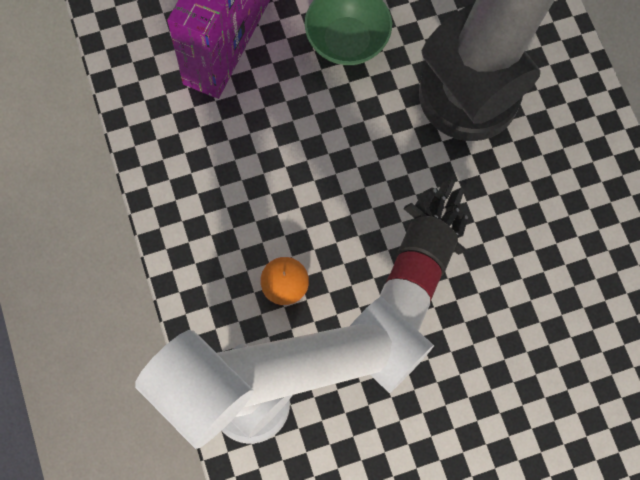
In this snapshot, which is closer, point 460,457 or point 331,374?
point 331,374

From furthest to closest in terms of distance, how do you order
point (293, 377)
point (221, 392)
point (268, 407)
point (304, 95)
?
point (304, 95) > point (268, 407) > point (293, 377) > point (221, 392)

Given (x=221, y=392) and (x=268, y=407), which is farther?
(x=268, y=407)

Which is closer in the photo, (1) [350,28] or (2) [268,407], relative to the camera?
(2) [268,407]

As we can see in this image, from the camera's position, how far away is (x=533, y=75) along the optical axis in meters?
1.259

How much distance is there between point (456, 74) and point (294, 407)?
0.455 m

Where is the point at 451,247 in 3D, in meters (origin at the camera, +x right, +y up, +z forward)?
(0.152, -0.009, 1.177)

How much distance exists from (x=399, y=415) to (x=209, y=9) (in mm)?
541

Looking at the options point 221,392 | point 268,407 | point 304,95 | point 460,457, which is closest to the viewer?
point 221,392

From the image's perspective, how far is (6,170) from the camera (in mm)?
2171

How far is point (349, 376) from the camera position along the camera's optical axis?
1.043m

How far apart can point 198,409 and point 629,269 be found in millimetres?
670

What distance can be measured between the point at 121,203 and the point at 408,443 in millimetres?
1109

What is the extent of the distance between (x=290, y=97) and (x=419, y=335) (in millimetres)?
426

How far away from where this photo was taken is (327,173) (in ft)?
4.388

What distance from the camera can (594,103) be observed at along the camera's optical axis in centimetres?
137.5

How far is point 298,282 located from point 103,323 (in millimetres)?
940

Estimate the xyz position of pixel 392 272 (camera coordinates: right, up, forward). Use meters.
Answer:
(0.082, -0.037, 1.153)

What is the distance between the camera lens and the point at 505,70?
1.227 meters

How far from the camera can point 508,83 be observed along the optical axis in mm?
1224

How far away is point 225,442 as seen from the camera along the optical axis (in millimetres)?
1230

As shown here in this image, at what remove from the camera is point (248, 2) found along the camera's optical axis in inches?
51.66

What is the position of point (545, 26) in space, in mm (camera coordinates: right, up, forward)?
(313, 296, 1410)
